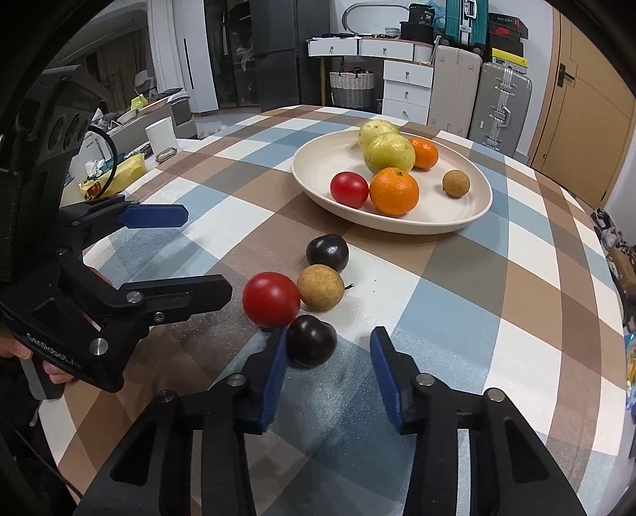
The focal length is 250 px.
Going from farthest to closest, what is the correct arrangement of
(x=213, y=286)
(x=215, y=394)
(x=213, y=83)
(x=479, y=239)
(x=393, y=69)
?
(x=213, y=83) → (x=393, y=69) → (x=479, y=239) → (x=213, y=286) → (x=215, y=394)

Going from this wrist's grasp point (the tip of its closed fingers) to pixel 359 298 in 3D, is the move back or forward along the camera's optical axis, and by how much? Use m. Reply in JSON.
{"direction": "forward", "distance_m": 0.023}

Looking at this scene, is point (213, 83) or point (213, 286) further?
point (213, 83)

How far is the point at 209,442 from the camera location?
4.9cm

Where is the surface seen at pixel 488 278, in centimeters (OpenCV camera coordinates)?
(12.3, 0.3, 15.9)

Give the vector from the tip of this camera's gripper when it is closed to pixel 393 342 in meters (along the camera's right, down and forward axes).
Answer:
(0.036, 0.003, 0.003)

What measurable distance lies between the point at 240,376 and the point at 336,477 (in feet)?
0.23

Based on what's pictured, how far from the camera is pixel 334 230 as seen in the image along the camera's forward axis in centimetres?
19.2

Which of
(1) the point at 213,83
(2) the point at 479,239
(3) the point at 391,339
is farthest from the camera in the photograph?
(1) the point at 213,83

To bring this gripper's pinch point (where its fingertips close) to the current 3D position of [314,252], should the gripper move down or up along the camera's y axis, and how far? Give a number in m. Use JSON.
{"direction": "up", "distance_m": 0.050}

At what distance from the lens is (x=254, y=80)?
2.04 m

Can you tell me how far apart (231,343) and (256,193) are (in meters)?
0.16

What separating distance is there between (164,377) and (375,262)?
6.40 inches

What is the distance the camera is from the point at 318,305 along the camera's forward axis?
135 mm

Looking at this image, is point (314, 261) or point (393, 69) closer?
point (314, 261)

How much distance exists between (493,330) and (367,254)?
0.348 feet

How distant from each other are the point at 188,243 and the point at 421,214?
0.21 m

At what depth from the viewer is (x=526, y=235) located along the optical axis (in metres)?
0.19

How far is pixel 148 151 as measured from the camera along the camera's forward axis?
0.65 metres

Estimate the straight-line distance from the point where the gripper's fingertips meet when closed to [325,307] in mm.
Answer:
20

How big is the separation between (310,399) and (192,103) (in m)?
4.20

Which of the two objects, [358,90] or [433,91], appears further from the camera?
[358,90]

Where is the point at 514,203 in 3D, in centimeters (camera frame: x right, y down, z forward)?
(23.1, -8.9, 23.0)

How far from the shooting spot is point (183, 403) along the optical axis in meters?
0.07

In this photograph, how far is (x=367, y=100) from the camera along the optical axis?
167.3cm

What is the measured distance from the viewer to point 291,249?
18.0 centimetres

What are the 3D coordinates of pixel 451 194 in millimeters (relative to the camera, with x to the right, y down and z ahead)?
(123, -81, 215)
